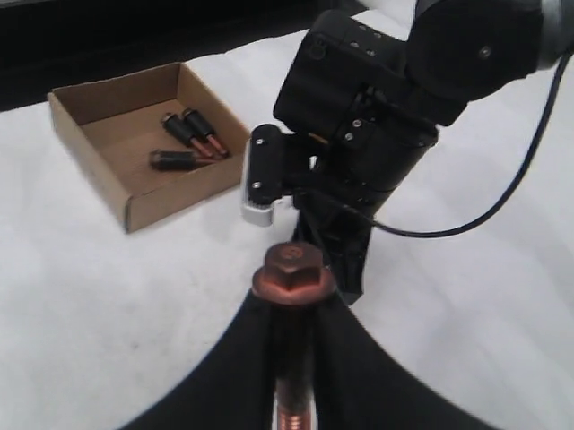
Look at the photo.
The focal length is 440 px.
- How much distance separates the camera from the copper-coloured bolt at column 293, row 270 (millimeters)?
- About 101 millimetres.
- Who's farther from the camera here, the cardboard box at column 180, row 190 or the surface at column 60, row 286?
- That's the cardboard box at column 180, row 190.
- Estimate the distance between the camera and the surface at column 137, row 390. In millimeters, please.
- Maybe 335 millimetres.
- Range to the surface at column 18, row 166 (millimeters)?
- Around 435 millimetres.
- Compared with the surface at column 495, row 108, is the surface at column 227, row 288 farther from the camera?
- no
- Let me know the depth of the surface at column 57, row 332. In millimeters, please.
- Roughly 346 millimetres from the viewpoint.
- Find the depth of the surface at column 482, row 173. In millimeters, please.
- Somewhere near 619 millimetres.
